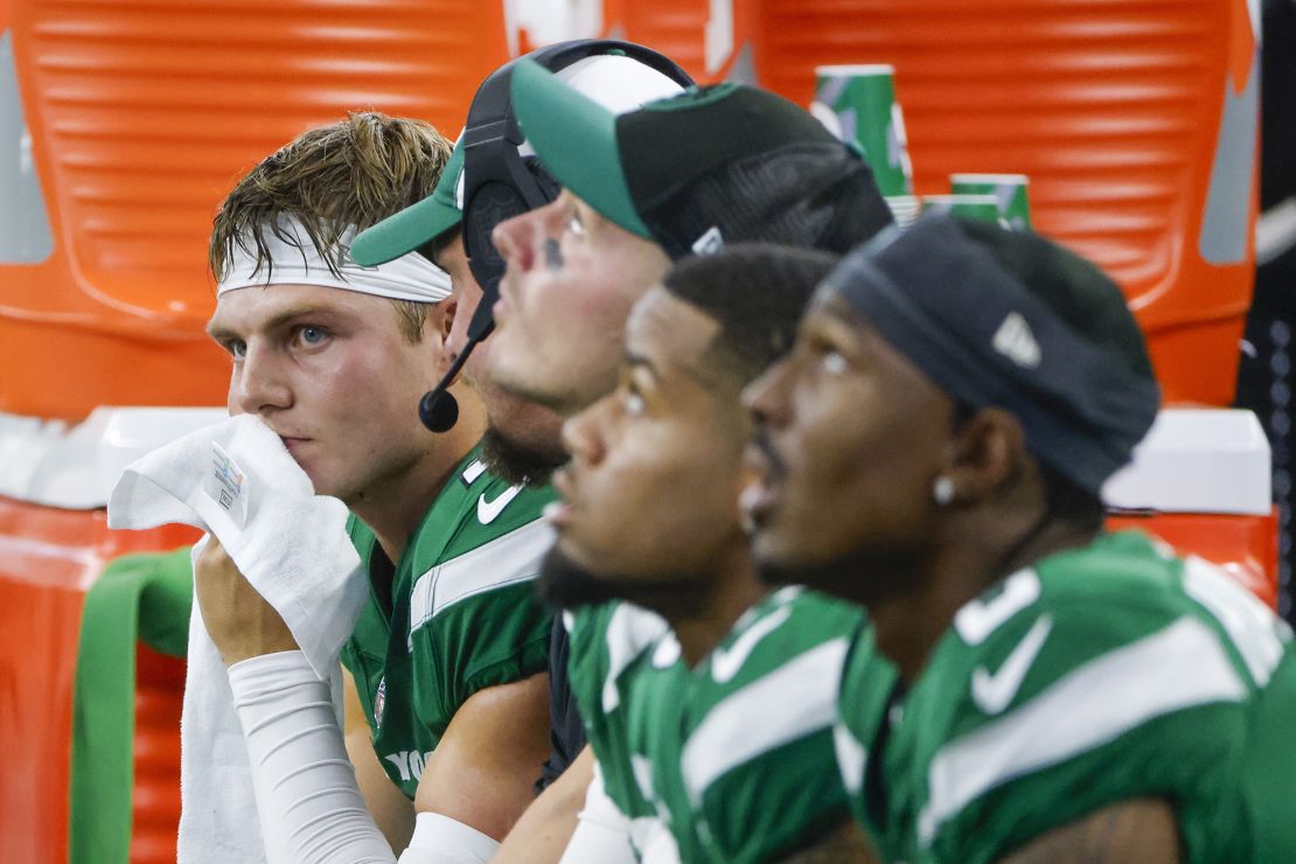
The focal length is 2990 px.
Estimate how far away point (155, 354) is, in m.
2.985
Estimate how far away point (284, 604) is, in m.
2.204
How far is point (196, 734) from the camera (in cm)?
230.5
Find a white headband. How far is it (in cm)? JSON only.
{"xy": [318, 271], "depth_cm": 234.6}
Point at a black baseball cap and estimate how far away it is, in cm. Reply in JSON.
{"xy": [704, 166], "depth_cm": 168.8}
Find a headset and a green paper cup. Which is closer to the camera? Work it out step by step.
Headset: pixel (508, 187), depth ~ 198.6 cm
Green paper cup: pixel (868, 119), depth ~ 270.6 cm
Compare the depths: 198.6 < 270.6
Closer: headset
